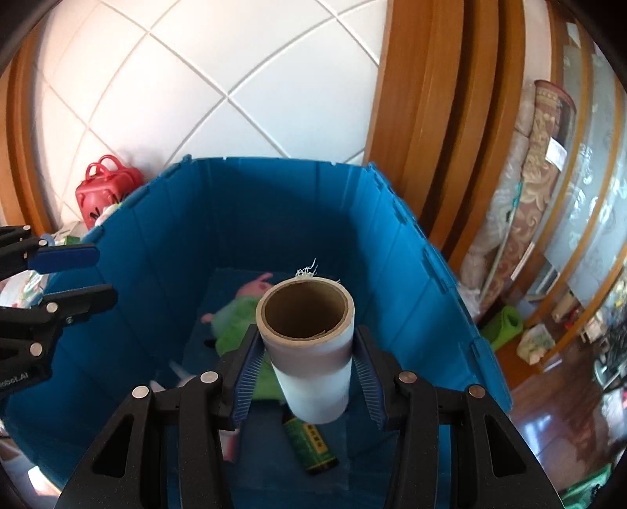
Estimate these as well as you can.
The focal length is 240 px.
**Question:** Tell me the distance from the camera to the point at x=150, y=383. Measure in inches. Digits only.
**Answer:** 11

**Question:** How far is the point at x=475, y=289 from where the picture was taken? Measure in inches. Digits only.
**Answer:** 32

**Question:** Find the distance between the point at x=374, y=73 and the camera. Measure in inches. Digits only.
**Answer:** 21

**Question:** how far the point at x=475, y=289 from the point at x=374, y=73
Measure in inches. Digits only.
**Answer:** 35

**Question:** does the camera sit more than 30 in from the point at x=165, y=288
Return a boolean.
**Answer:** false

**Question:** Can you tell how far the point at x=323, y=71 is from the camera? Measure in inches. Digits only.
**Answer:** 21

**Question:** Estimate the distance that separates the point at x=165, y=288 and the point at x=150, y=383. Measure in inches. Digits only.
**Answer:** 6

